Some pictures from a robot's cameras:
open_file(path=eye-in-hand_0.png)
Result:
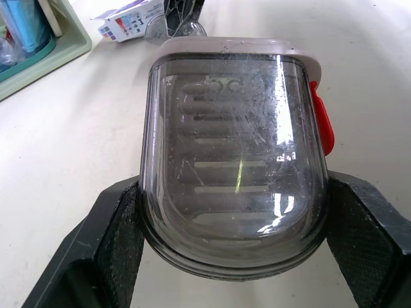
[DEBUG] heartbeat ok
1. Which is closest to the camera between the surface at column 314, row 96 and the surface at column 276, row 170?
the surface at column 276, row 170
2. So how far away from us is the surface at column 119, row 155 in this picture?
22.0 centimeters
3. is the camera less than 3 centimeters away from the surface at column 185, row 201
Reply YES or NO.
NO
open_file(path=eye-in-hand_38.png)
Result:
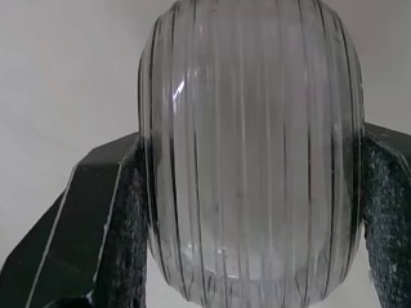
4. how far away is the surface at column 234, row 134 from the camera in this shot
8.6 centimeters
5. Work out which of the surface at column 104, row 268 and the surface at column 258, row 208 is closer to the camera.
the surface at column 104, row 268
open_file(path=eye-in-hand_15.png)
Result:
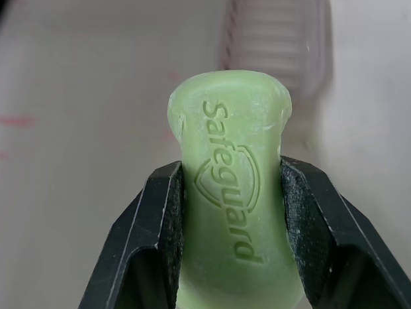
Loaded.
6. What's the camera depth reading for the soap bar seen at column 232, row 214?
8.2 centimeters
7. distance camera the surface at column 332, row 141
12.1 centimeters
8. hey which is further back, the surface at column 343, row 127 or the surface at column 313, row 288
the surface at column 343, row 127
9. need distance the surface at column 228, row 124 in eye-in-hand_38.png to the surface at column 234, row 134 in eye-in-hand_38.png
0.2 centimeters
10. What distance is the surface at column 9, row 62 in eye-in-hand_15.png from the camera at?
15.0 centimeters
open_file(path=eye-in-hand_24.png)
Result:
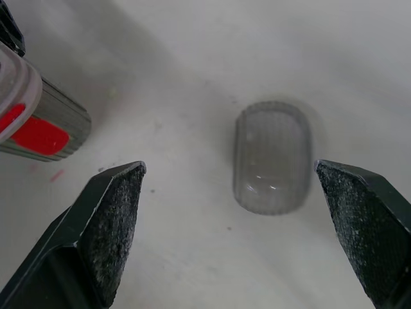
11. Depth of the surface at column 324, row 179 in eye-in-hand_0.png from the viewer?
8.4 centimeters
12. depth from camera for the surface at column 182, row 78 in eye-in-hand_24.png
18.1 centimeters
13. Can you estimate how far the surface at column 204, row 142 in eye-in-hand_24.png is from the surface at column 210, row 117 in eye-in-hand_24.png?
1.8 centimeters
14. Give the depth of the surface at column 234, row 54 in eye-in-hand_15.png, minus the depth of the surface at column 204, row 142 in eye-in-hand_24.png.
-3.1 centimeters
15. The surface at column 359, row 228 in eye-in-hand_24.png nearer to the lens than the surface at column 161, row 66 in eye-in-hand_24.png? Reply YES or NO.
YES
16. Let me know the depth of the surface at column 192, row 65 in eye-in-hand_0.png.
9.6 centimeters
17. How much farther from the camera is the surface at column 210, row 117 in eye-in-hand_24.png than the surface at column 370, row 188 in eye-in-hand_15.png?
6.4 centimeters
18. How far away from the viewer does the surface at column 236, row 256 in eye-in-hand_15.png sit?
8.0 centimeters
